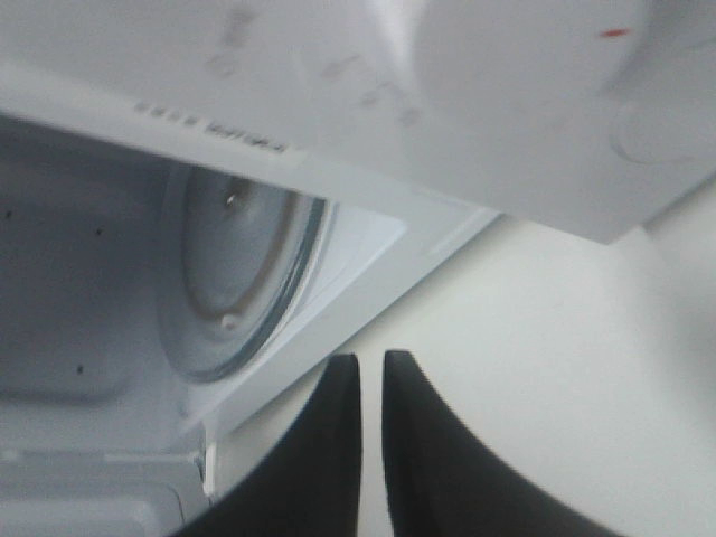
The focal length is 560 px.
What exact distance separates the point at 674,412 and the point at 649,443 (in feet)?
0.04

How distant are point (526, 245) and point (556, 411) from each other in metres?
0.06

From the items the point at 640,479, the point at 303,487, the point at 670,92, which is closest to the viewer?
the point at 303,487

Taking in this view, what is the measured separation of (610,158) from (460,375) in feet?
0.37

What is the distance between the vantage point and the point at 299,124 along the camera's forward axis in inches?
4.14

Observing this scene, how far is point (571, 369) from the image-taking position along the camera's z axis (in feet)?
0.58

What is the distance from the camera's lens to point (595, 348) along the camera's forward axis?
0.564ft

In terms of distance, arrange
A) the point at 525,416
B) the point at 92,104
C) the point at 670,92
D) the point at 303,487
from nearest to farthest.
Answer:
the point at 303,487
the point at 92,104
the point at 670,92
the point at 525,416

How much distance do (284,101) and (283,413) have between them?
0.862 feet

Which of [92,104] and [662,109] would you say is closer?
[92,104]

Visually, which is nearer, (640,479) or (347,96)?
(347,96)

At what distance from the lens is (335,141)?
4.33 inches

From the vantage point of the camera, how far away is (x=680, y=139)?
0.13m

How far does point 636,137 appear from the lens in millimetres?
124

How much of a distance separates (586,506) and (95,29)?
0.558 ft

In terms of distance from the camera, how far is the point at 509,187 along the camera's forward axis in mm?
130

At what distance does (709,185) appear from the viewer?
15.4 cm

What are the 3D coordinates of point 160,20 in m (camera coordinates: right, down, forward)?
(-0.030, -0.034, 0.084)

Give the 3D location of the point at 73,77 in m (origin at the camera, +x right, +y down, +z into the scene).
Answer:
(-0.045, -0.027, 0.089)

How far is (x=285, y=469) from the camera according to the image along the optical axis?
7.6 centimetres

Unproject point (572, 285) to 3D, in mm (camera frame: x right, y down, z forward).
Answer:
(70, 12, 183)

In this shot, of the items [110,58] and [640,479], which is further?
[640,479]
